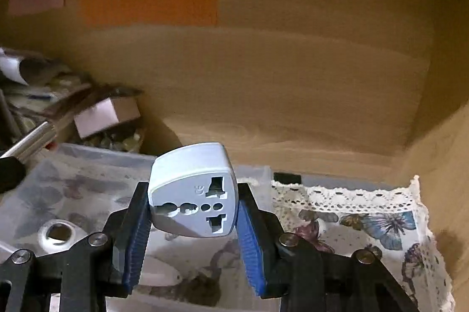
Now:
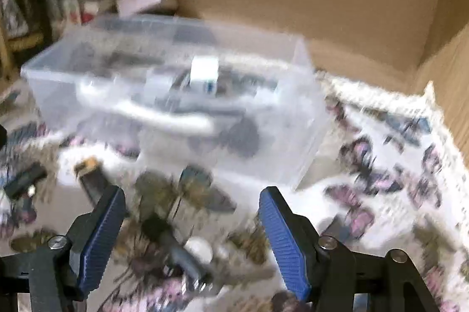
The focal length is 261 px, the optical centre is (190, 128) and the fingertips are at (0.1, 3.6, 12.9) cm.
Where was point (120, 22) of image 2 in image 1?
[78, 150]
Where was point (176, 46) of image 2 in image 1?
[138, 171]
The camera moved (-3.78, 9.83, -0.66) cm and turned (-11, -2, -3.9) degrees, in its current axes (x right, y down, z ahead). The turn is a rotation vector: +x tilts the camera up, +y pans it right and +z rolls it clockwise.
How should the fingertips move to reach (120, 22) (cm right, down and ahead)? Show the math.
Same point in image 1: (78, 150)
Lens distortion: too large to triangulate
Depth by eye ≈ 30.8 cm
Right of the camera ≈ -9.1 cm
Down from the camera ≈ -13.7 cm
Offset = (right, down, depth) − fingertips = (-9.1, -13.7, 30.8) − (0.1, 3.6, 12.9) = (-9.2, -17.3, 17.9) cm
Would the fingertips close on that exact spot? no
